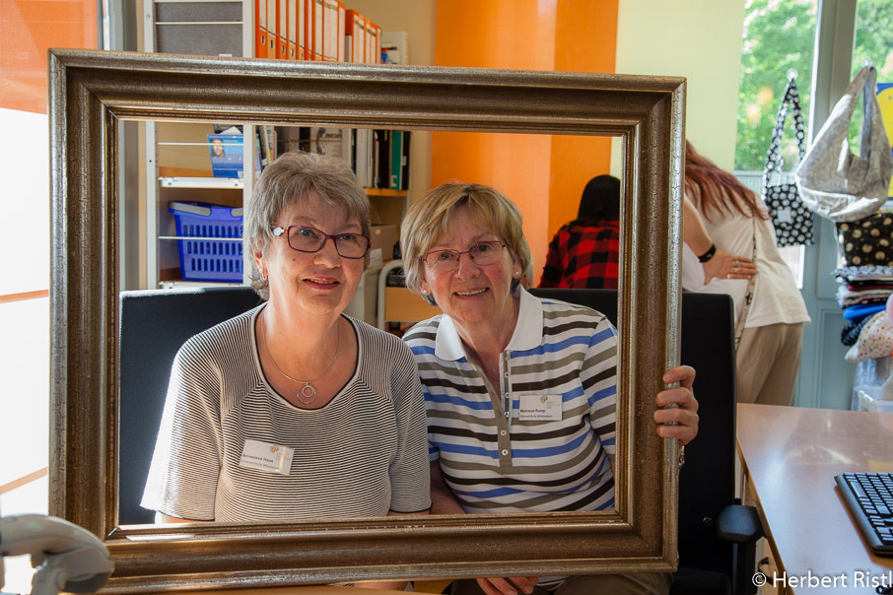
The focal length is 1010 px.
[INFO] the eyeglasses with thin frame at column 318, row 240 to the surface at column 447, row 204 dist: 0.18 meters
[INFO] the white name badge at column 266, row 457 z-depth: 1.26 meters
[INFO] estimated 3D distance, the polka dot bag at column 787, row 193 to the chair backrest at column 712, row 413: 2.54 meters
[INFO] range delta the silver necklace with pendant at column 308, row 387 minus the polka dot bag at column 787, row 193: -2.91 meters
